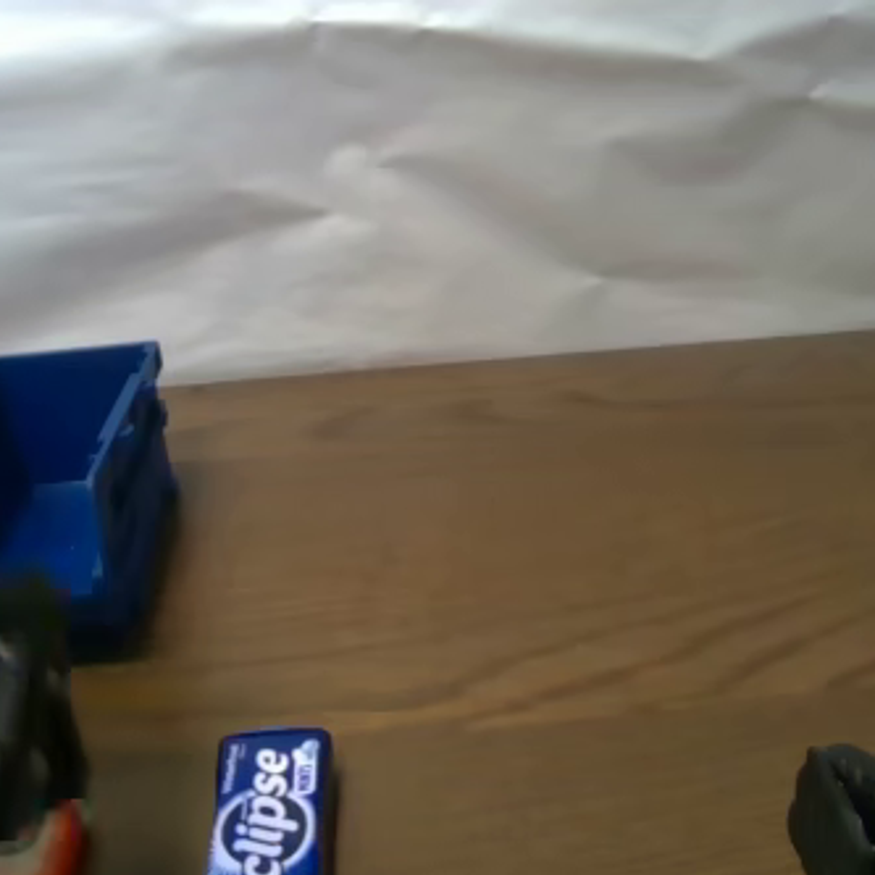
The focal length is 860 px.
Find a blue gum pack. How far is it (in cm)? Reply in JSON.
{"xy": [269, 839], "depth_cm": 25.2}
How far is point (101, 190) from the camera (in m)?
0.538
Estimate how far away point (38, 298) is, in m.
0.570
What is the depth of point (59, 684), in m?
0.224
